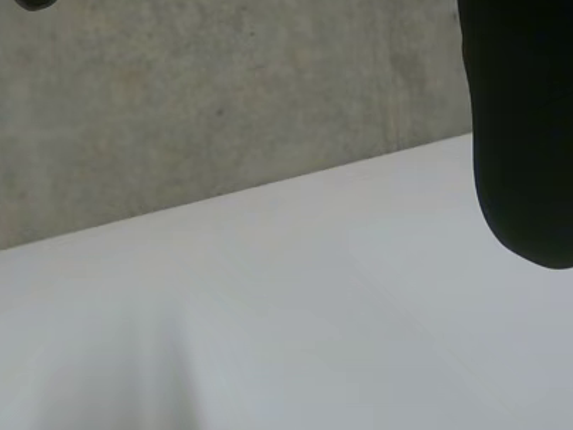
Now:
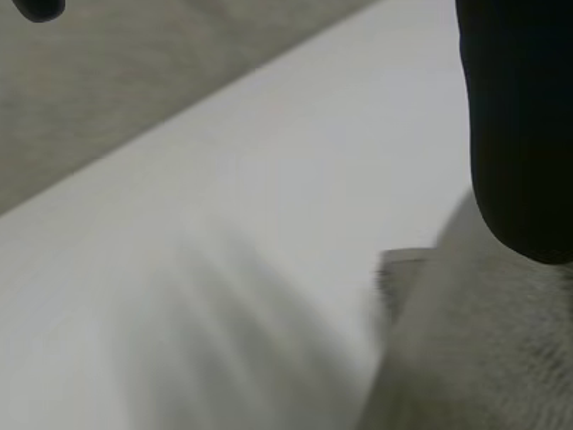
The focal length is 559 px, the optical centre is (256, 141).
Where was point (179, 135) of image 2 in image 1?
[356, 181]
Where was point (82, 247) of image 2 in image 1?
[263, 254]
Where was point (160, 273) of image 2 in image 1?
[341, 298]
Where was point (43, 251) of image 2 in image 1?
[224, 247]
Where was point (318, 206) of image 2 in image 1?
[502, 282]
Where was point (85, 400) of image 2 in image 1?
[272, 386]
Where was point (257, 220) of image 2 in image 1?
[439, 278]
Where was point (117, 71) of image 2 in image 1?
[316, 109]
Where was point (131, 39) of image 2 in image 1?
[337, 84]
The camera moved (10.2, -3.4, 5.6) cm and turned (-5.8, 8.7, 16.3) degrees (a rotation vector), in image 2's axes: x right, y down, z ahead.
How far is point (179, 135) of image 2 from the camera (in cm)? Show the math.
Match in image 1: (356, 181)
Lens distortion: small
Without the rotation = (356, 181) rotated by (5.8, -8.7, -16.3) degrees = (270, 108)
Disparity in x = 270 - 179 = 91 px
Pixels from centre = 270 - 256 = 14 px
Depth = (focal length * move right - pixels from centre * move ahead) / disparity = (559 * 10.2 - 14 * 5.6) / 91 = (5701.8 - 78.4) / 91 = 5623.4 / 91 = 61.8 cm
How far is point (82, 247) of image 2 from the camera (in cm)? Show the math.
Match in image 1: (263, 254)
Lens distortion: small
Without the rotation = (263, 254) rotated by (5.8, -8.7, -16.3) degrees = (203, 203)
Disparity in x = 203 - 82 = 121 px
Pixels from centre = 203 - 256 = -53 px
Depth = (focal length * move right - pixels from centre * move ahead) / disparity = (559 * 10.2 - (-53) * 5.6) / 121 = (5701.8 - (-296.8)) / 121 = 5998.6 / 121 = 49.6 cm
